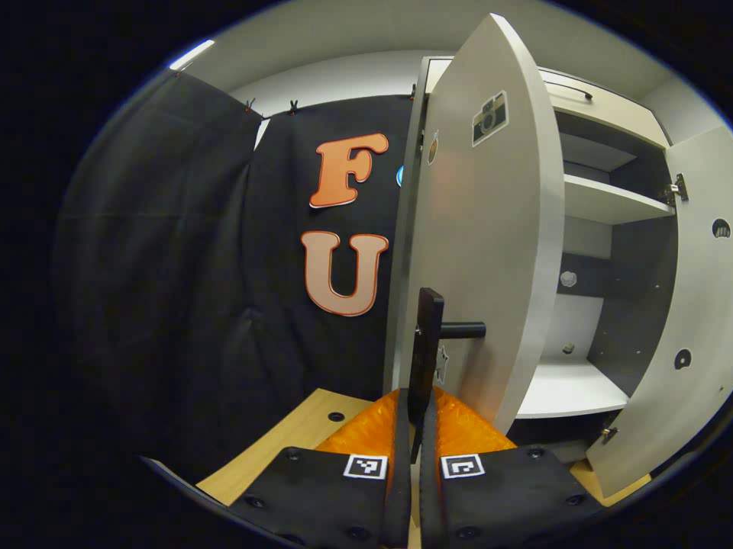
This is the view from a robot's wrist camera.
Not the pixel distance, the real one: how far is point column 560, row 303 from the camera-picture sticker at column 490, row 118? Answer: About 0.596 meters
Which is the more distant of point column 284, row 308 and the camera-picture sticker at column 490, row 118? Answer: Point column 284, row 308
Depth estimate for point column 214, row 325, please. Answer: About 0.784 meters
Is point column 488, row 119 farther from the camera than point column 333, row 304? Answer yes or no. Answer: No
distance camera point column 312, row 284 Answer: About 0.890 meters
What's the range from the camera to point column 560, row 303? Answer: About 0.482 meters
